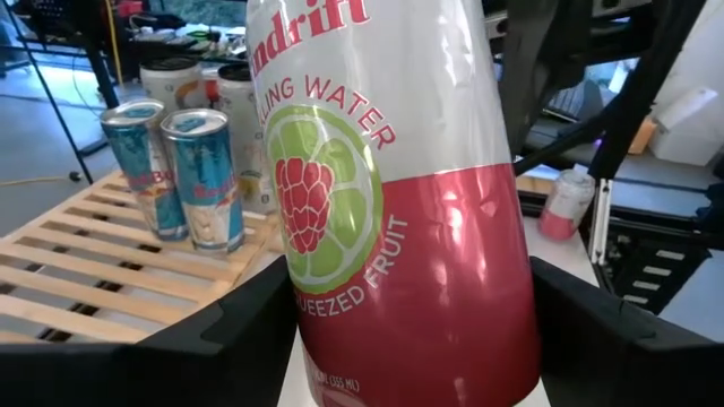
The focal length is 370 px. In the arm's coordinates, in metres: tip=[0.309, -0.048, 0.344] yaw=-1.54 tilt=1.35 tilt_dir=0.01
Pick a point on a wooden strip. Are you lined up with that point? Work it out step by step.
Wooden strip: pixel (61, 320)
Where the gripper would land, going straight down: (399, 271)
Gap right in the picture ≈ -0.241 m
Gap up in the picture ≈ 0.113 m, after correcting for the viewing angle (in raw pixels, the point is below the landing spot)
Picture right, in the arm's axes = (cos(yaw), sin(yaw)) = (cos(-1.54), sin(-1.54)) = (0.031, -1.000)
Picture up, in the arm's axes = (-sin(yaw), cos(yaw)) = (1.000, 0.031)
Move = gap right × picture right + gap up × picture up = -0.241 × (0.031, -1.000) + 0.113 × (1.000, 0.031) = (0.106, 0.245) m
New position = tip + move = (0.309, -0.048) + (0.106, 0.245) = (0.415, 0.197) m
Distance to move = √(0.106² + 0.245²) = 0.267 m
Lined up (within 0.02 m)? 0.267 ≥ 0.02, so no
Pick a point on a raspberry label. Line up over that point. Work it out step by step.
Raspberry label: pixel (328, 184)
Where the gripper would land, going straight down: (399, 271)
Gap right in the picture ≈ -0.021 m
Gap up in the picture ≈ -0.017 m, after correcting for the viewing angle (in raw pixels, the point is above the landing spot)
Picture right, in the arm's axes = (cos(yaw), sin(yaw)) = (cos(-1.54), sin(-1.54)) = (0.031, -1.000)
Picture up, in the arm's axes = (-sin(yaw), cos(yaw)) = (1.000, 0.031)
Move = gap right × picture right + gap up × picture up = -0.021 × (0.031, -1.000) + (-0.017) × (1.000, 0.031) = (-0.018, 0.020) m
New position = tip + move = (0.309, -0.048) + (-0.018, 0.020) = (0.291, -0.028) m
Distance to move = √((-0.018)² + 0.020²) = 0.027 m
Already lined up (within 0.02 m)? 0.027 ≥ 0.02, so no
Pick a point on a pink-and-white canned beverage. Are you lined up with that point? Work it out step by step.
Pink-and-white canned beverage: pixel (380, 118)
Where the gripper would land, going straight down: (399, 271)
Gap right in the picture ≈ -0.011 m
Gap up in the picture ≈ -0.013 m, after correcting for the viewing angle (in raw pixels, the point is above the landing spot)
Picture right, in the arm's axes = (cos(yaw), sin(yaw)) = (cos(-1.54), sin(-1.54)) = (0.031, -1.000)
Picture up, in the arm's axes = (-sin(yaw), cos(yaw)) = (1.000, 0.031)
Move = gap right × picture right + gap up × picture up = -0.011 × (0.031, -1.000) + (-0.013) × (1.000, 0.031) = (-0.013, 0.011) m
New position = tip + move = (0.309, -0.048) + (-0.013, 0.011) = (0.296, -0.037) m
Distance to move = √((-0.013)² + 0.011²) = 0.017 m
Lined up (within 0.02 m)? 0.017 < 0.02, so yes
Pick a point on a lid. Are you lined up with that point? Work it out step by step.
Lid: pixel (139, 111)
Where the gripper would land, going straight down: (399, 271)
Gap right in the picture ≈ -0.202 m
Gap up in the picture ≈ 0.226 m
Picture right, in the arm's axes = (cos(yaw), sin(yaw)) = (cos(-1.54), sin(-1.54)) = (0.031, -1.000)
Picture up, in the arm's axes = (-sin(yaw), cos(yaw)) = (1.000, 0.031)
Move = gap right × picture right + gap up × picture up = -0.202 × (0.031, -1.000) + 0.226 × (1.000, 0.031) = (0.220, 0.209) m
New position = tip + move = (0.309, -0.048) + (0.220, 0.209) = (0.529, 0.161) m
Distance to move = √(0.220² + 0.209²) = 0.303 m
Lined up (within 0.02 m)? 0.303 ≥ 0.02, so no
